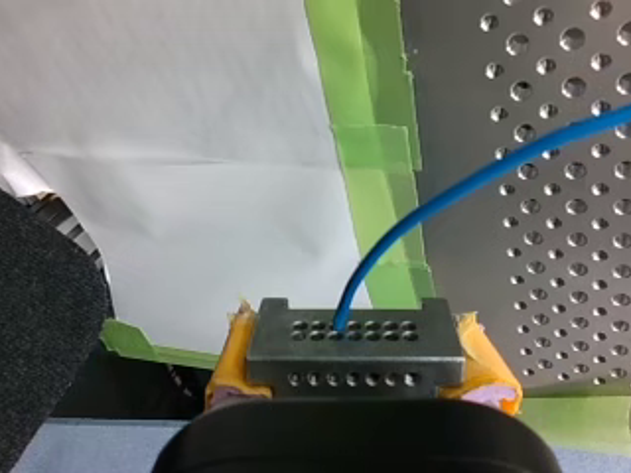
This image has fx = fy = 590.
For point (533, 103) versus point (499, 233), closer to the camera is point (533, 103).
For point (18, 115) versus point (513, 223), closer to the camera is point (513, 223).
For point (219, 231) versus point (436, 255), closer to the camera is point (436, 255).
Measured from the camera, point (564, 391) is 14 in away.
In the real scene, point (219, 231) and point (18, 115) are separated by 6 in, point to point.
